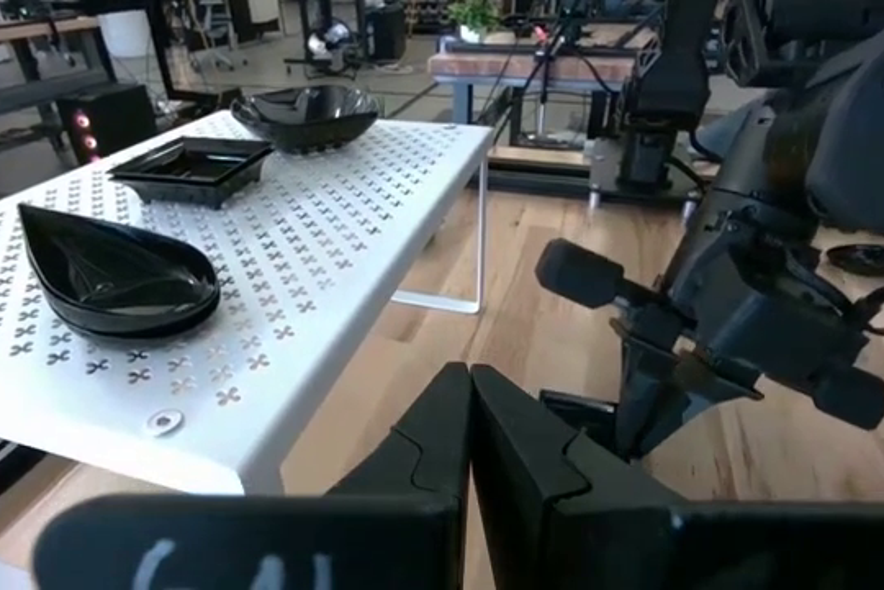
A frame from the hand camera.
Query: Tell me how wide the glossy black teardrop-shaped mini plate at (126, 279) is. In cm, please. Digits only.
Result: 6.5
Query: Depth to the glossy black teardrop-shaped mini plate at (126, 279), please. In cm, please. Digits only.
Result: 18.9
